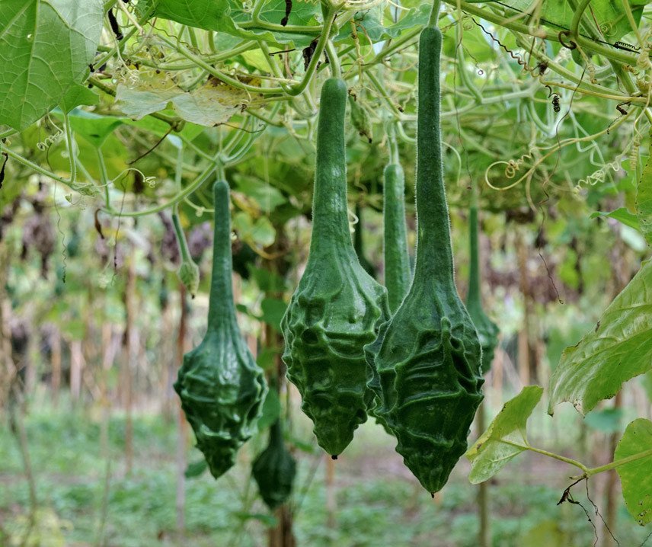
Is the fuzzy gourd neck at pixel (430, 169) farther from the camera than the green leaf at pixel (503, 436)?
=> Nope.
Is the camera closer to pixel (385, 401) than to the vine stem at pixel (548, 454)?
=> Yep.
If I'm looking through this camera, how far away is the wilted leaf at pixel (181, 101)?
=> Around 36.7 inches.
What distance separates the dark green gourd at pixel (429, 317) from the camera?
=> Around 28.9 inches.
